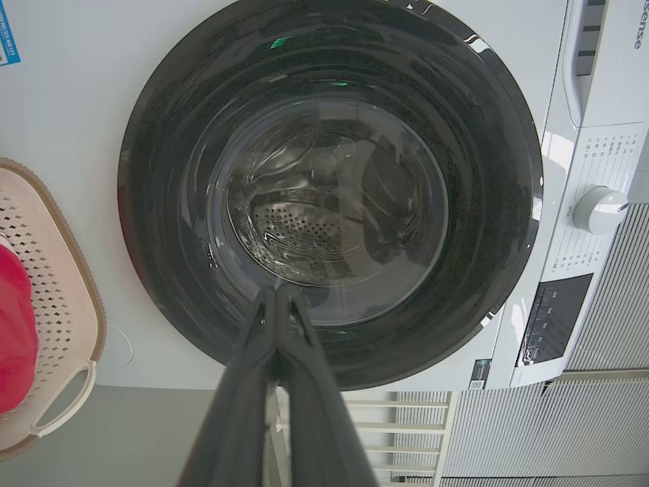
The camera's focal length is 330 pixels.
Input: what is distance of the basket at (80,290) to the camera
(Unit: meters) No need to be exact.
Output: Approximately 0.40 meters
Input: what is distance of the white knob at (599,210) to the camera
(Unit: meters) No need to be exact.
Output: Approximately 0.37 meters
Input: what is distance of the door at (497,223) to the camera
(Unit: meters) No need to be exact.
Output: Approximately 0.35 meters
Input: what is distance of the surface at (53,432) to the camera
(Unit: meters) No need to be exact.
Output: Approximately 0.45 meters
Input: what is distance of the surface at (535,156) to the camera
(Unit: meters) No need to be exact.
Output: Approximately 0.33 meters
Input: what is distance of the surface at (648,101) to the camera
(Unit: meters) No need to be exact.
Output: Approximately 0.34 meters
